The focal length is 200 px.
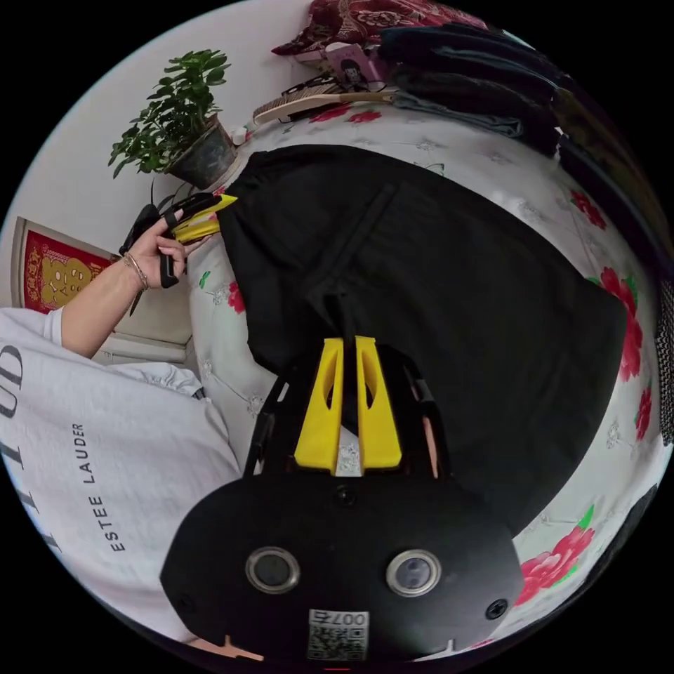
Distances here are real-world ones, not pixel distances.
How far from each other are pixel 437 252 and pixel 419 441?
0.600 ft

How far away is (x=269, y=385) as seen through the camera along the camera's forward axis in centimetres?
20.6

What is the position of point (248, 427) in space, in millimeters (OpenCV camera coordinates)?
(-108, 99, 213)

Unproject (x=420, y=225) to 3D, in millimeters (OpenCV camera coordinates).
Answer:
(88, -130, 182)

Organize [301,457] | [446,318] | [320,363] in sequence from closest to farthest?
[301,457], [320,363], [446,318]

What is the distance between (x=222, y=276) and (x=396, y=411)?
1.058ft

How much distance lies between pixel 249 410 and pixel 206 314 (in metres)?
0.175

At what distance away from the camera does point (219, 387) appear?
0.238 meters

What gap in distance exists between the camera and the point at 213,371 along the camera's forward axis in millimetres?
246

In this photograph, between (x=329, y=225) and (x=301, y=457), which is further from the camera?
(x=329, y=225)

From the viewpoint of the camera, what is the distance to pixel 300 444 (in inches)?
2.53

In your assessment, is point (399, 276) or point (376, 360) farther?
point (399, 276)

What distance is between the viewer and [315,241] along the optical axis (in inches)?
8.05

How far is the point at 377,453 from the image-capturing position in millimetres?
61

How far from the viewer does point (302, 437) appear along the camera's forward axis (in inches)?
2.62

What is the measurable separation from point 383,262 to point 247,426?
0.238 meters

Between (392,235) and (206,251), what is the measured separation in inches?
14.34

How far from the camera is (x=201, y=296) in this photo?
0.292m

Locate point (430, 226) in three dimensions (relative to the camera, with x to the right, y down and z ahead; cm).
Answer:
(10.0, -12.9, 18.1)

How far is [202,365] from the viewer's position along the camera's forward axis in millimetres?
259

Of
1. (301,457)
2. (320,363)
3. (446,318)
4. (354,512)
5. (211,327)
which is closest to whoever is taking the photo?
(354,512)

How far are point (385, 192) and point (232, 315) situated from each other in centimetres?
25.4
